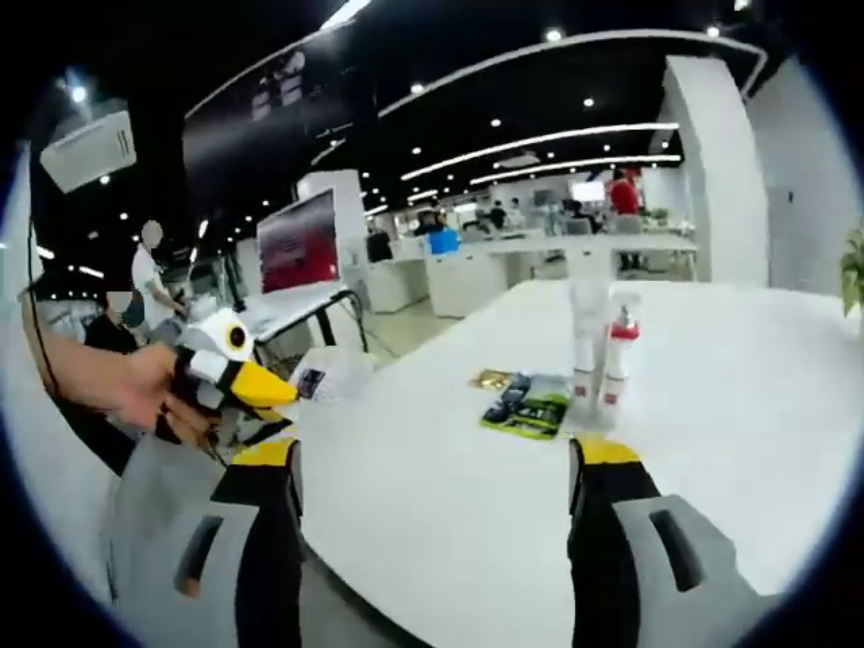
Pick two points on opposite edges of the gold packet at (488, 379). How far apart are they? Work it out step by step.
Actual span ≈ 6.1 cm
Edges: (476, 377), (508, 382)
Apparent span = √((508 − 476)² + (382 − 377)²) = 32 px
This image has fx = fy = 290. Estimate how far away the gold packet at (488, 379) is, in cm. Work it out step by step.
Depth = focal length × actual span / apparent span = 290 × 6.1 / 32 = 55.3 cm
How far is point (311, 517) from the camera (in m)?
0.25
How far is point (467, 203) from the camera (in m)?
5.34
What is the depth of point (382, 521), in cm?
24.8
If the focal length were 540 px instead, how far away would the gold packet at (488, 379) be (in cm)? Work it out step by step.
Depth = focal length × actual span / apparent span = 540 × 6.1 / 32 = 102.9 cm
